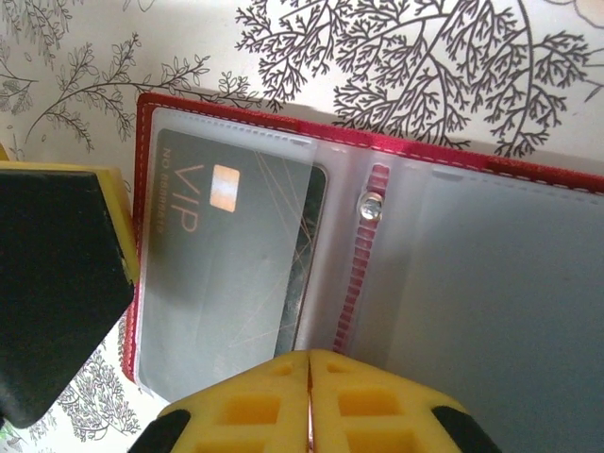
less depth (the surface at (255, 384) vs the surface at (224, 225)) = surface at (255, 384)
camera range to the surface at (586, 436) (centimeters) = 7
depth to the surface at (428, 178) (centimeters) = 8
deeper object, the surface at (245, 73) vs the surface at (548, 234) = surface at (245, 73)
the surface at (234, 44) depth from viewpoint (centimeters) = 10
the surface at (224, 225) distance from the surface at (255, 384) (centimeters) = 5
